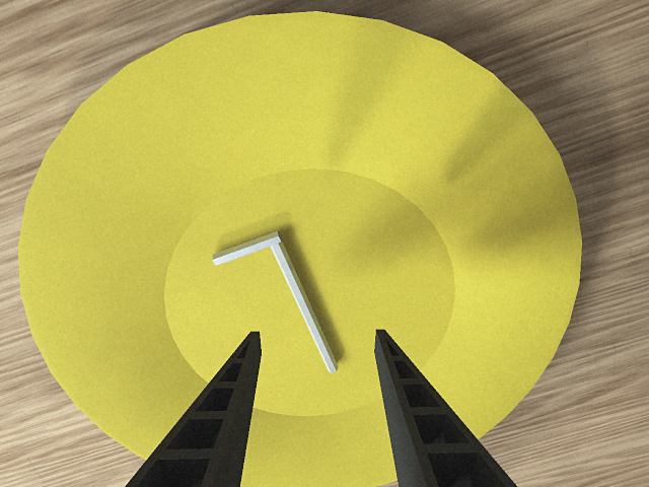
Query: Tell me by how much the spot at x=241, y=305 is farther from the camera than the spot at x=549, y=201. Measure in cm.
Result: 2.4 centimeters farther.
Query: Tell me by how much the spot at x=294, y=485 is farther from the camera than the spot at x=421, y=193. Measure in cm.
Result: 5.7 centimeters farther.
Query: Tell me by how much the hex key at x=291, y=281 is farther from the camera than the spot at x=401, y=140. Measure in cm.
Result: 2.3 centimeters farther.
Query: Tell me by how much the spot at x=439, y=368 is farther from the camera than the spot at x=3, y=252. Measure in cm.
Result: 3.6 centimeters farther.
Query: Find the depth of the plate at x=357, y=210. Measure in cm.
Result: I'd estimate 15.2 centimeters.
